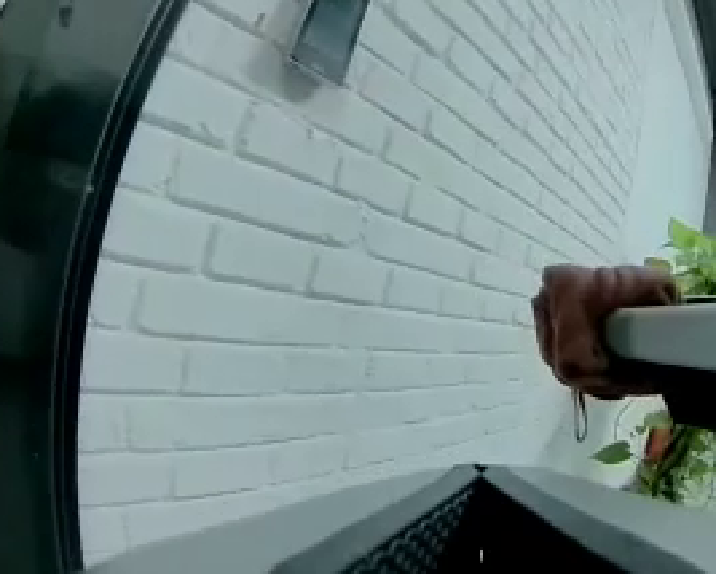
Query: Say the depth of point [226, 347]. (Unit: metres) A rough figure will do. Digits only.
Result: 0.46
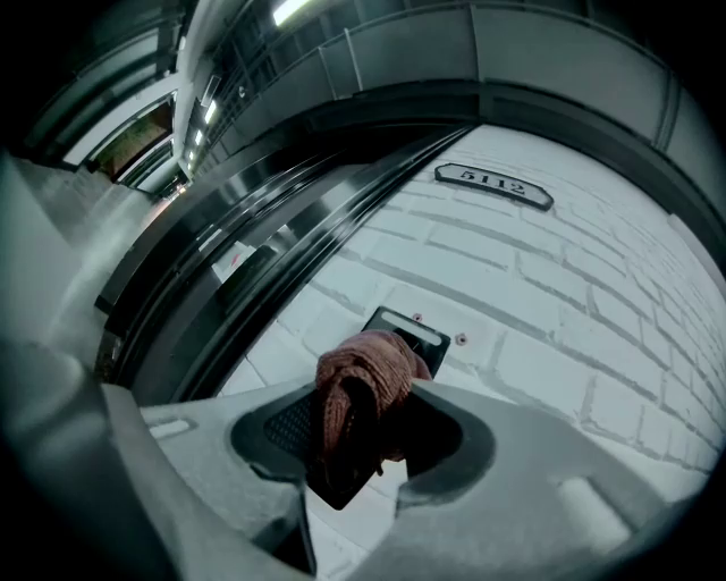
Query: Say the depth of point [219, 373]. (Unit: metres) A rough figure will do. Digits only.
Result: 0.16
